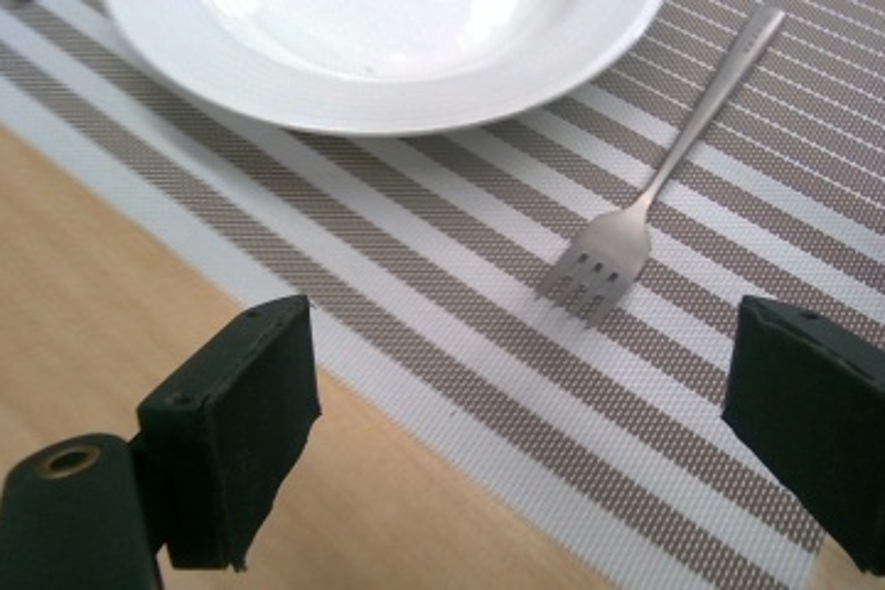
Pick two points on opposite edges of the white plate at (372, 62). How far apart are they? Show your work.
Real size ≈ 14.0 cm
Edge pixels: (153, 67), (603, 67)
Apparent size = 603 − 153 = 450 px
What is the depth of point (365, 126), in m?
0.156
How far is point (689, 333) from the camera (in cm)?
17.2
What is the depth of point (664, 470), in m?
0.155
